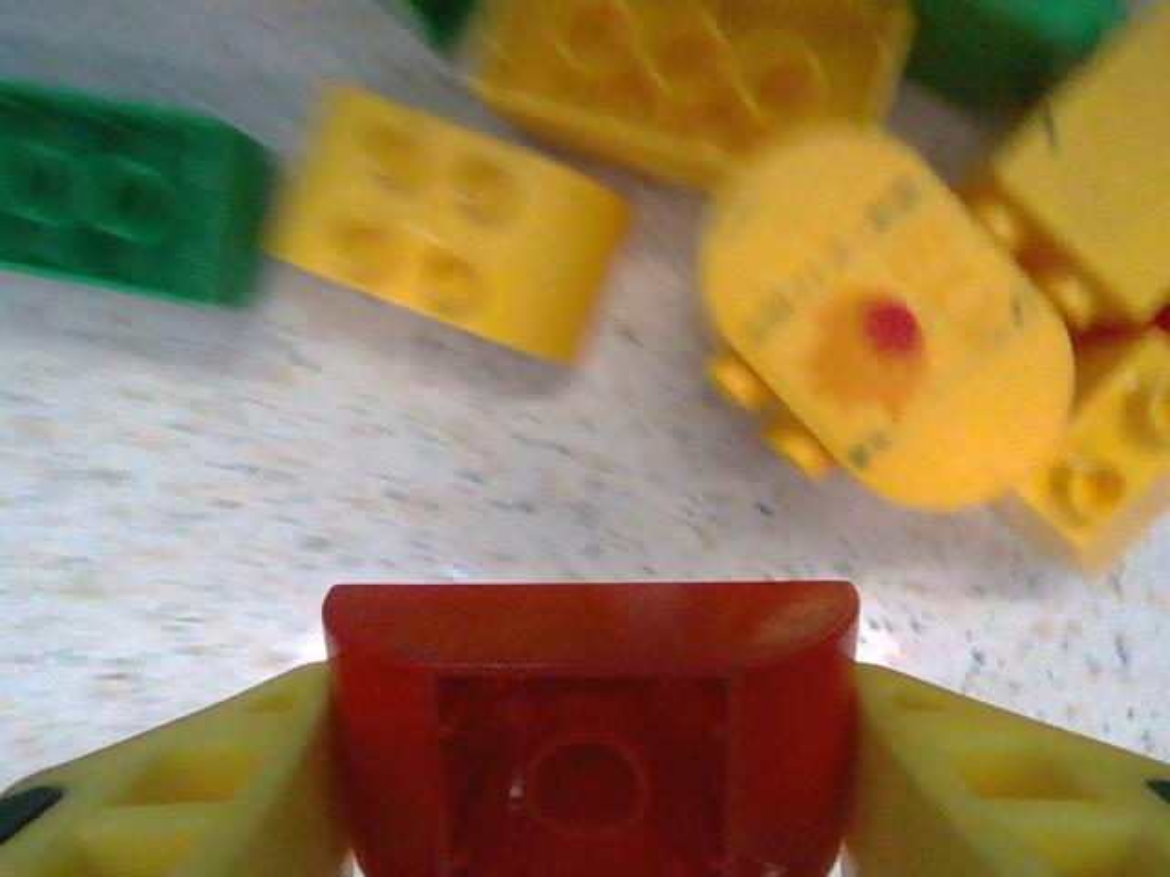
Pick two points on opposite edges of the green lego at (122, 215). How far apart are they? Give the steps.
Actual size ≈ 3.1 cm
Opposite edges: (110, 283), (143, 103)
Apparent size = √((143 − 110)² + (283 − 103)²) = 183 px
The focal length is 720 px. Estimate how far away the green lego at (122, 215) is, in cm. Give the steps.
Distance from the camera = focal length × actual size / apparent size = 720 × 3.1 / 183 = 12.2 cm
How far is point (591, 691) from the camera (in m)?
0.073
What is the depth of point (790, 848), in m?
0.076
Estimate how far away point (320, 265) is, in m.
0.124
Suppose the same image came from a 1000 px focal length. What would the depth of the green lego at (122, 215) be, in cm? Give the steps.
Distance from the camera = focal length × actual size / apparent size = 1000 × 3.1 / 183 = 16.9 cm
